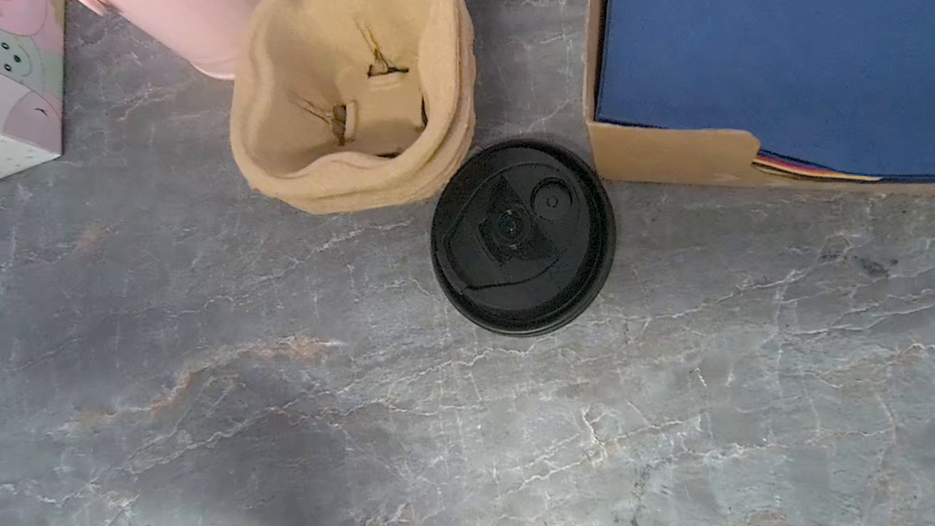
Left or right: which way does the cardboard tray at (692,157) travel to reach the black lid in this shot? left
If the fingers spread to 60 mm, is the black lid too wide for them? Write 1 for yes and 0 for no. 1
